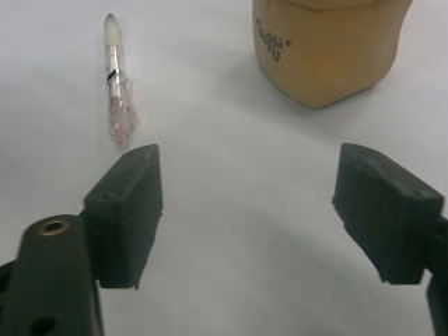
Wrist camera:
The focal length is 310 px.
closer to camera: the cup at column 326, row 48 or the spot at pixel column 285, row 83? cup at column 326, row 48
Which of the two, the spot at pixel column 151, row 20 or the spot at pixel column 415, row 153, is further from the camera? spot at pixel column 151, row 20
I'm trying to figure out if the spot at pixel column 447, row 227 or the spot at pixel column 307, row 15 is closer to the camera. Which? spot at pixel column 447, row 227
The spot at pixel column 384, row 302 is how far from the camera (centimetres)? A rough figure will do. 11
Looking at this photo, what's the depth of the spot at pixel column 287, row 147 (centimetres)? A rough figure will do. 16
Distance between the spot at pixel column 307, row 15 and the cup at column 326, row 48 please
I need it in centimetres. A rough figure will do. 2
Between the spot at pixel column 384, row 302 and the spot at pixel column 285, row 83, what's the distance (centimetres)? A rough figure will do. 11
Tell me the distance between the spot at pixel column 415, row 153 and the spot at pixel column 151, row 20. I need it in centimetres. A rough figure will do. 22
